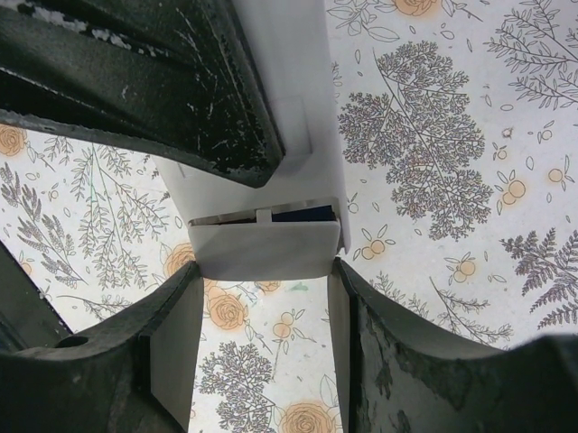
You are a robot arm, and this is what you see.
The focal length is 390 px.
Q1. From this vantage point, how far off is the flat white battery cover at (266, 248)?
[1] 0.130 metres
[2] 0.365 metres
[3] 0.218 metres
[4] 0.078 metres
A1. 1

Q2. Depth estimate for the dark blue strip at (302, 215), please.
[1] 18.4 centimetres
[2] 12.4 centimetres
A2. 2

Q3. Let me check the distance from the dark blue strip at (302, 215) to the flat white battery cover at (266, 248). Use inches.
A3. 0.7 inches

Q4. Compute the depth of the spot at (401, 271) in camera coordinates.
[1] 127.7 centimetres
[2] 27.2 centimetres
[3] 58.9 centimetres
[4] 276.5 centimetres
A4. 2

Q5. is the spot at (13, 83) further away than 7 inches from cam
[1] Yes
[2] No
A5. 2

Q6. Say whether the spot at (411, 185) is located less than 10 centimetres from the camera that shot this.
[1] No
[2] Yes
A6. 1

